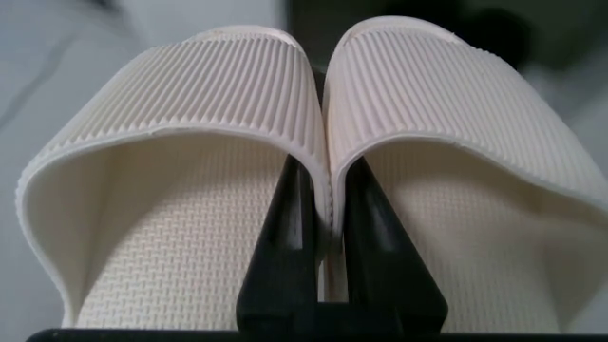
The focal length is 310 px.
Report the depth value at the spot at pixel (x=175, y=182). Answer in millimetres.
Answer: Somewhere near 176 mm.
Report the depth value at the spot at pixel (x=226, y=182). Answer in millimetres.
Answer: Somewhere near 169 mm.
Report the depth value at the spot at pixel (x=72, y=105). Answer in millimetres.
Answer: Somewhere near 991 mm.
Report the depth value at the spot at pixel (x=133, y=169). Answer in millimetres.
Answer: Somewhere near 162 mm.
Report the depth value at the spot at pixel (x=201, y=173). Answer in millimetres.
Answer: Somewhere near 171 mm.
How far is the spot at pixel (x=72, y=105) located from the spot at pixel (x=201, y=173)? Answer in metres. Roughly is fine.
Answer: Around 1.09 m.
